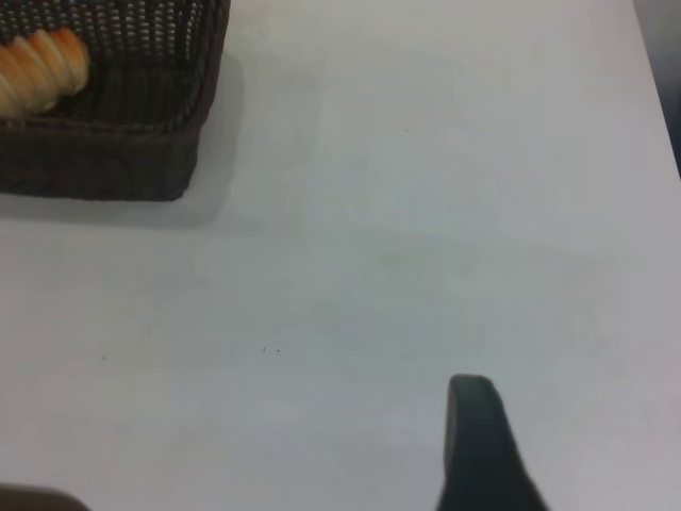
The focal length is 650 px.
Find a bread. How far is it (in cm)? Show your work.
Location: (44, 69)
Endpoints: (45, 30), (45, 110)
Apparent size = 110 − 30 = 80 px
Real size ≈ 5.9 cm
Distance = focal length × real size ÷ apparent size = 650 × 5.9 ÷ 80 = 47.9 cm
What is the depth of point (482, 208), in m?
0.530
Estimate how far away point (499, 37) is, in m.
0.635
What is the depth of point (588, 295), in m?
0.496
